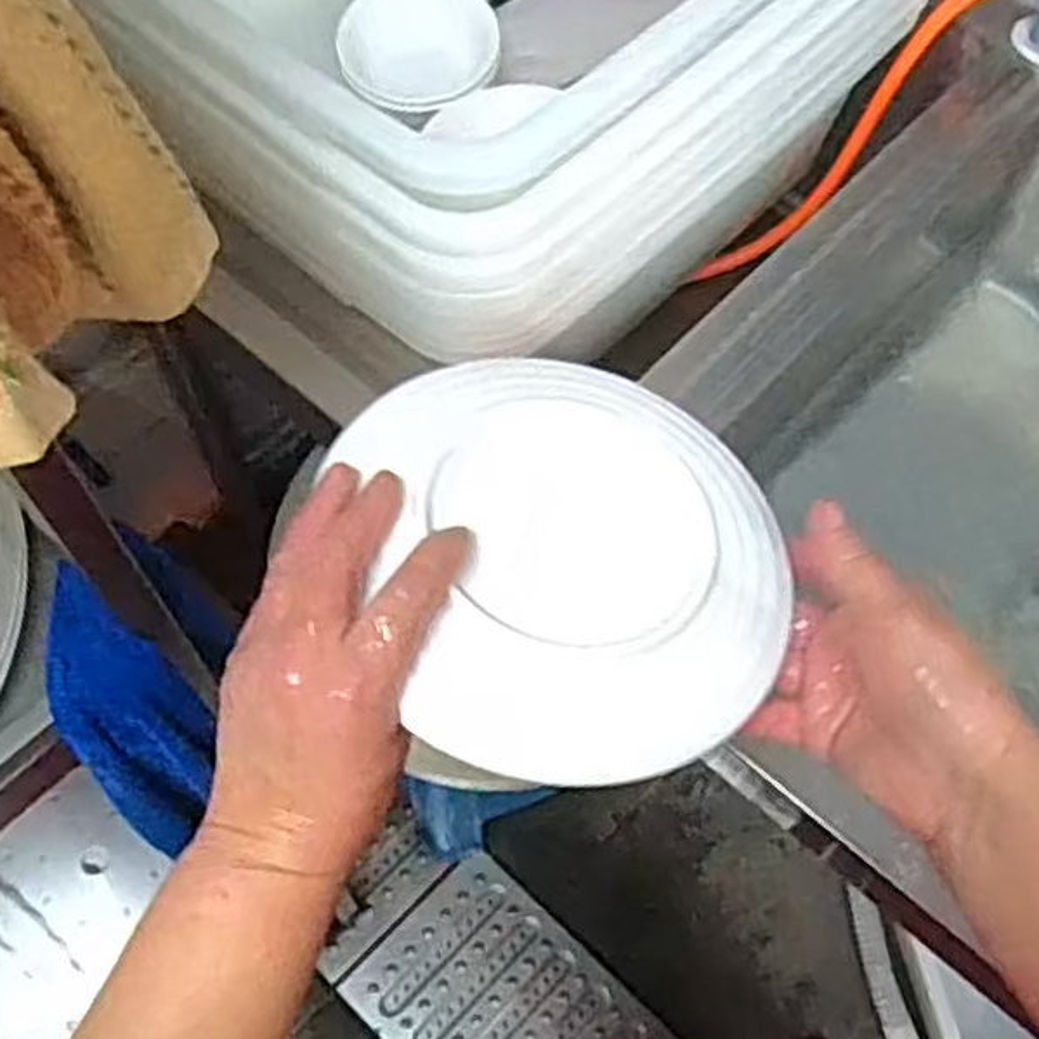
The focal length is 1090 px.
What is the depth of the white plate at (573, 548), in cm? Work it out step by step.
Edge pixels: (371, 578), (793, 581)
Physical span ≈ 17.3 cm
Apparent span = √((793 − 371)² + (581 − 578)²) = 422 px
Depth = focal length × physical span ÷ apparent span = 1090 × 17.3 ÷ 422 = 44.7 cm
